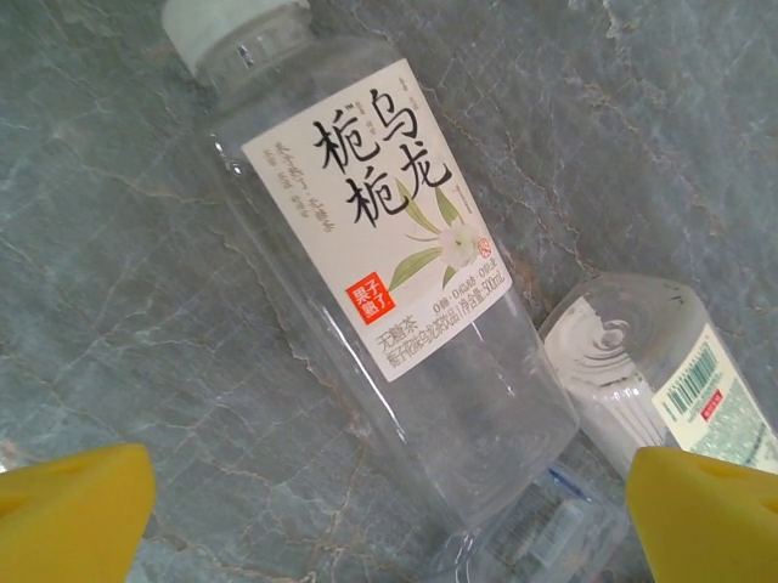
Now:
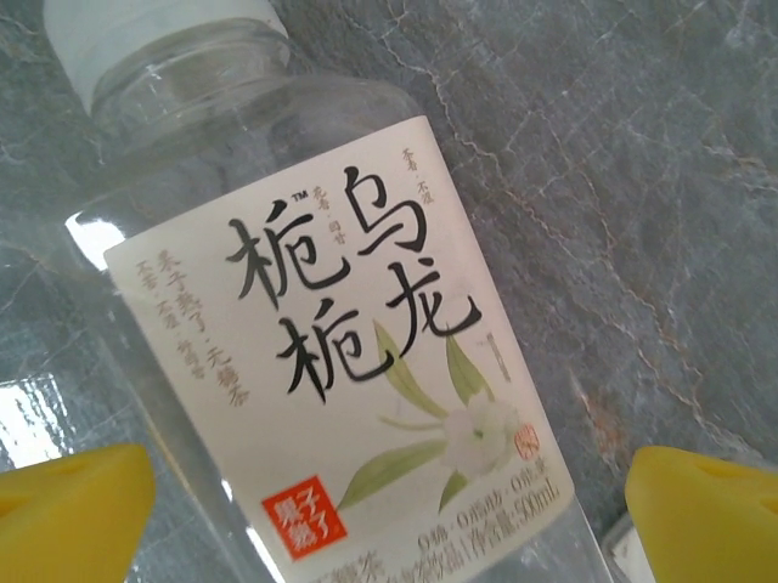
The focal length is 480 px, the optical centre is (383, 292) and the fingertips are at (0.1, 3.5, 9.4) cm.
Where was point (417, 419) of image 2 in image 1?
[425, 235]
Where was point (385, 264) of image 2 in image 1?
[398, 145]
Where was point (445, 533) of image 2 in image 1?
[447, 302]
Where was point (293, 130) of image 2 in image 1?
[337, 68]
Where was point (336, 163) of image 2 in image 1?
[365, 87]
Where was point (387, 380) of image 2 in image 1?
[406, 213]
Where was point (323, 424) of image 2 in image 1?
[375, 240]
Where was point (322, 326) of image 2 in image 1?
[369, 182]
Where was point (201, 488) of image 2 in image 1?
[307, 289]
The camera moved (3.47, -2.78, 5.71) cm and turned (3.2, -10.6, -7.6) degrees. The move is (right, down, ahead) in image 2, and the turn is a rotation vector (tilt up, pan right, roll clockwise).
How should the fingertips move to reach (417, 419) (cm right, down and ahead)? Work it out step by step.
Same point in image 1: (425, 235)
Lens distortion: small
Without the rotation = (425, 235) rotated by (-3.2, 10.6, 7.6) degrees = (522, 273)
Parallax in y = 273 - 419 = -146 px
Pixels from centre = 273 - 292 = -19 px
Depth = (focal length × move down - pixels from centre × move ahead) / parallax = (480 × (-2.78) - (-19) × 5.71) / (-146) = (-1334.4 - (-108.49)) / (-146) = -1225.91 / (-146) = 8.4 cm
Right of the camera = (x - centre x) × depth / focal length = (417 - 383) × 8.4 / 480 = 0.6 cm
Down from the camera = (y - centre y) × depth / focal length = (419 - 292) × 8.4 / 480 = 2.2 cm
Offset = (right, down, depth) - fingertips = (0.6, 2.2, 8.4) - (0.1, 3.5, 9.4) = (0.5, -1.3, -1.0) cm
Between the fingers? maybe
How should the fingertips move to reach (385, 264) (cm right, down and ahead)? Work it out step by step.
Same point in image 1: (398, 145)
Lens distortion: small
Without the rotation = (398, 145) rotated by (-3.2, 10.6, 7.6) degrees = (505, 180)
Parallax in x = 505 - 385 = 120 px
Pixels from centre = 505 - 383 = 122 px
Depth = (focal length × move right - pixels from centre × move ahead) / parallax = (480 × 3.47 - 122 × 5.71) / 120 = (1665.6 - 696.62) / 120 = 968.98 / 120 = 8.1 cm
Right of the camera = (x - centre x) × depth / focal length = (385 - 383) × 8.1 / 480 = 0.0 cm
Down from the camera = (y - centre y) × depth / focal length = (264 - 292) × 8.1 / 480 = -0.5 cm
Offset = (right, down, depth) - fingertips = (0.0, -0.5, 8.1) - (0.1, 3.5, 9.4) = (-0.1, -4.0, -1.3) cm
Between the fingers? no
